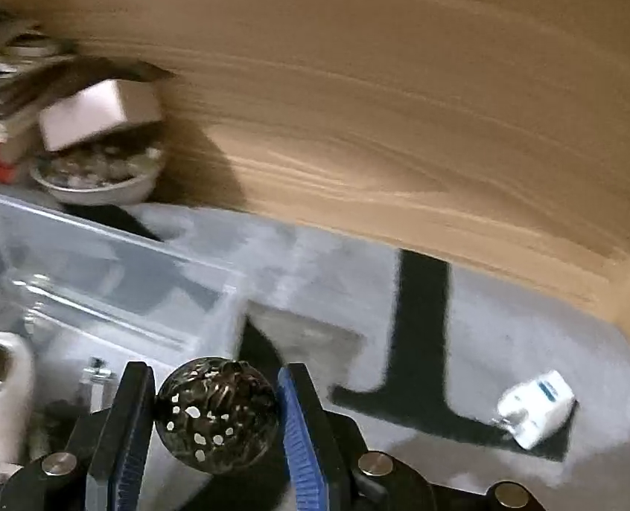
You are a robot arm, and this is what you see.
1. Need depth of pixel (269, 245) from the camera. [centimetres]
33.3 centimetres
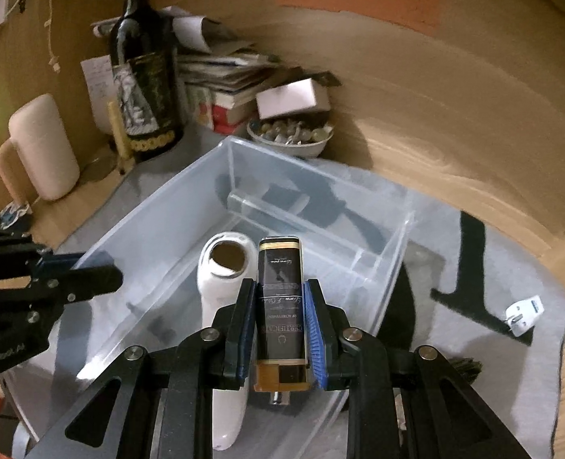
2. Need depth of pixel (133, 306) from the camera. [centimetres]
17.0 centimetres
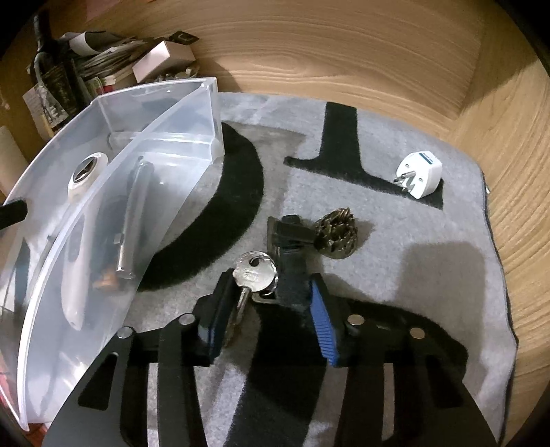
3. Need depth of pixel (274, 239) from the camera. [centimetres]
13.3 centimetres
